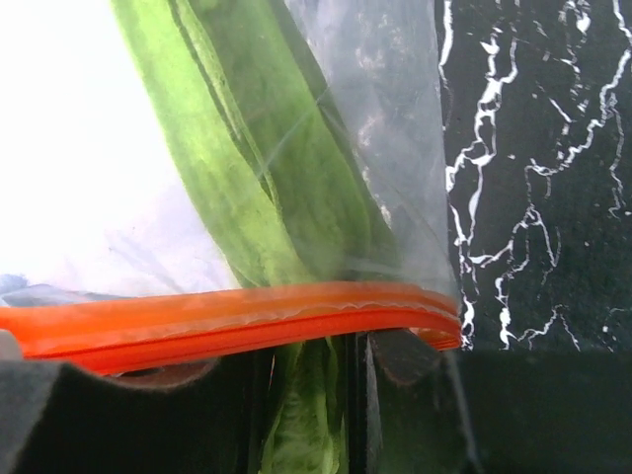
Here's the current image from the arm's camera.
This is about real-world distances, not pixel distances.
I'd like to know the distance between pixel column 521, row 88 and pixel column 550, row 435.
Roughly 0.271 meters.
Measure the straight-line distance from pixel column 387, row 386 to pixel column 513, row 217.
Around 0.254 meters, point to point.
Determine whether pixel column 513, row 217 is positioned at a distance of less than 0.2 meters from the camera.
no
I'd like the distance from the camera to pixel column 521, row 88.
Estimated at 0.255 meters.
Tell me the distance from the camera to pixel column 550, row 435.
0.030 meters.
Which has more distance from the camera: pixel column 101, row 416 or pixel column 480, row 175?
Pixel column 480, row 175 is farther.
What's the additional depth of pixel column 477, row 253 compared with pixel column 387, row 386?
Looks like 0.252 meters.
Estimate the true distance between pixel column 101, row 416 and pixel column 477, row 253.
0.308 meters
